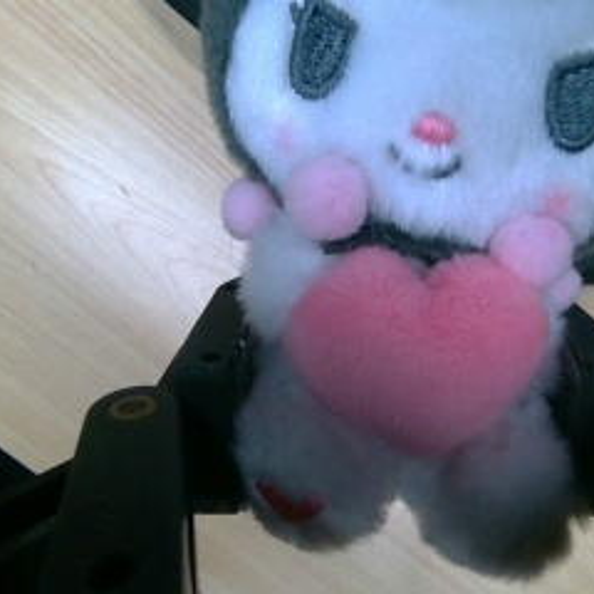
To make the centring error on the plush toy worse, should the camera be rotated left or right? left
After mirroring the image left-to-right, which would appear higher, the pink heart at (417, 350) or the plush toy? the plush toy
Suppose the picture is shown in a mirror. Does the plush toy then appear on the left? yes
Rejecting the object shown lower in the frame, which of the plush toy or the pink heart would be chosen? the plush toy
